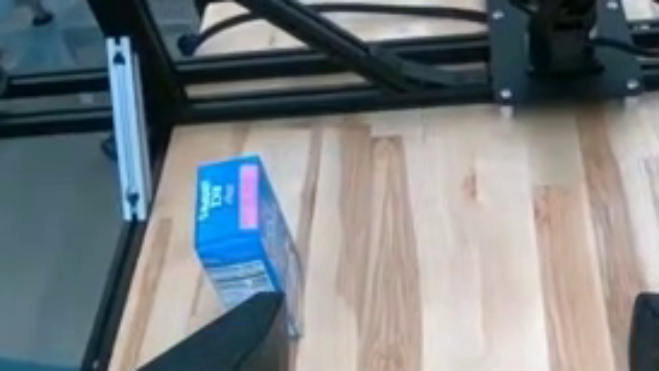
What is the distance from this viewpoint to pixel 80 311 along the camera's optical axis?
169.1cm

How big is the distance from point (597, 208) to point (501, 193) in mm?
77

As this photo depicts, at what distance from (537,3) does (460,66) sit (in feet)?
0.395

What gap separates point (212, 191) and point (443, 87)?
0.877ft

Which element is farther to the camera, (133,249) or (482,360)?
(133,249)

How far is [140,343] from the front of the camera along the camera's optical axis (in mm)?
602

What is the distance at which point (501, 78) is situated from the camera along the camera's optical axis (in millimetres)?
677

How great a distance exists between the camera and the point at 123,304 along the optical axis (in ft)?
2.066

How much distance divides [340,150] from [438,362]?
0.227 metres

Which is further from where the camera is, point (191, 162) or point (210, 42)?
point (210, 42)

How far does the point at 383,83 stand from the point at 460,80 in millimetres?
69

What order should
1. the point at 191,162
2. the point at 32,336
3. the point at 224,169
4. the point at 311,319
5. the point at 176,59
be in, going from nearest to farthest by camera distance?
1. the point at 224,169
2. the point at 311,319
3. the point at 191,162
4. the point at 176,59
5. the point at 32,336

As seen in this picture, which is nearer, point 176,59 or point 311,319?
point 311,319

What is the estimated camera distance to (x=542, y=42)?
25.70 inches

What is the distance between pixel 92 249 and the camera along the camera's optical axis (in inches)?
70.53

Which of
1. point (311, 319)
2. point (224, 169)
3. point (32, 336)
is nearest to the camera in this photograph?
point (224, 169)

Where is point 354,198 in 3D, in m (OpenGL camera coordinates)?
(0.023, -0.011, -0.657)

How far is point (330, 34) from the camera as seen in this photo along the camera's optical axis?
663 mm

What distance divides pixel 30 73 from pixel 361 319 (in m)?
0.455

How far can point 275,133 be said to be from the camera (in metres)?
0.725

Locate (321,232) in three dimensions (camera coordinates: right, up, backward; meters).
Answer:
(-0.005, -0.038, -0.639)

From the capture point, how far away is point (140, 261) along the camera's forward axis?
65.6 centimetres

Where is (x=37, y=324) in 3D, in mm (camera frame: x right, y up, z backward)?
(-614, -293, -1695)
